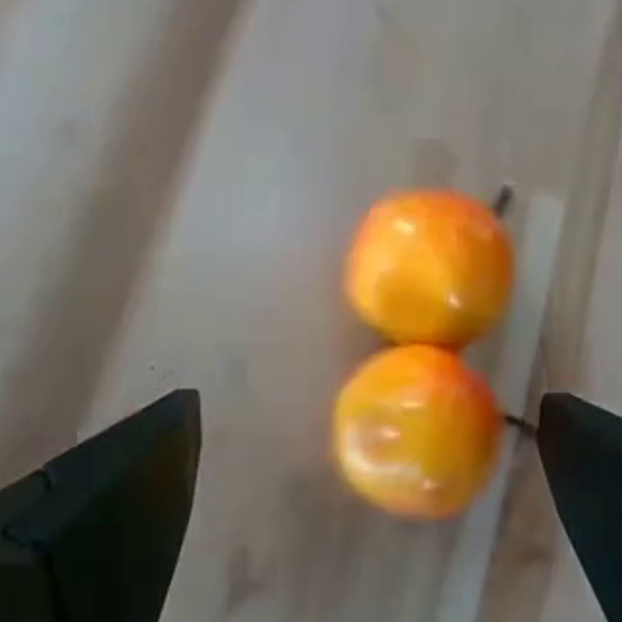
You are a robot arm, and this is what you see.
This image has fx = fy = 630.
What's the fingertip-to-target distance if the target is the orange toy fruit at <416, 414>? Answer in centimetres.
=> Something like 0.9 centimetres.
